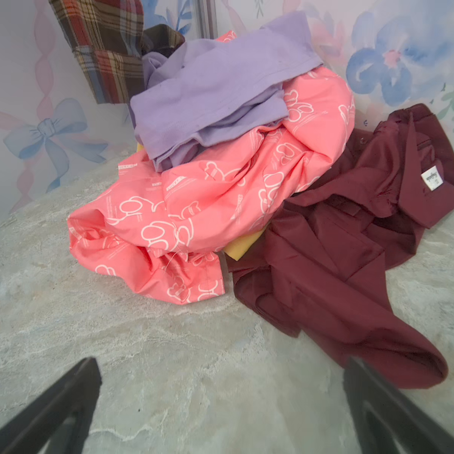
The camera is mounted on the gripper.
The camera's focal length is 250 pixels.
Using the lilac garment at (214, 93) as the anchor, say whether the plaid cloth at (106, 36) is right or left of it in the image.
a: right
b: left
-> b: left
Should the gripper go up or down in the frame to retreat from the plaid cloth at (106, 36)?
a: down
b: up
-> a: down
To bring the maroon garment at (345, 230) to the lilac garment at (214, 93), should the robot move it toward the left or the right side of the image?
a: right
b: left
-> b: left
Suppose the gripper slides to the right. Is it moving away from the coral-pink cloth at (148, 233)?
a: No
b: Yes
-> b: Yes
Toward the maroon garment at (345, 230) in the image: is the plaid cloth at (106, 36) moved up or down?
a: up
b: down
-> b: down
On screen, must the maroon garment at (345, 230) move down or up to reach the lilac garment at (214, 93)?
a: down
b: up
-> b: up
